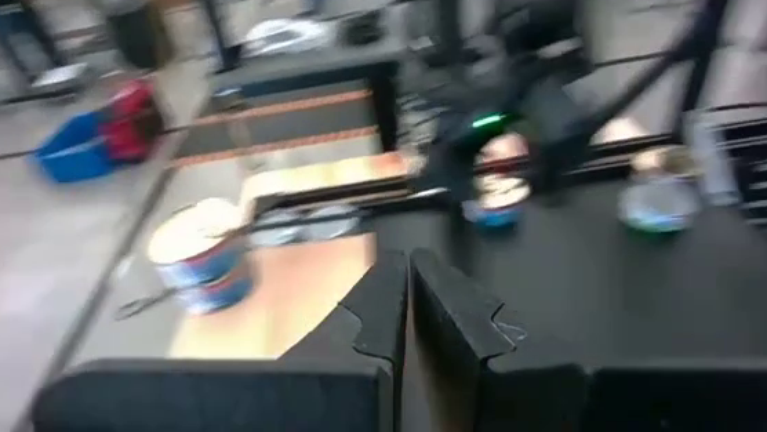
Q1. How wide is the blue salmon tin at 195,244 from the gripper's point of view in meters? Round it.
A1. 0.08 meters

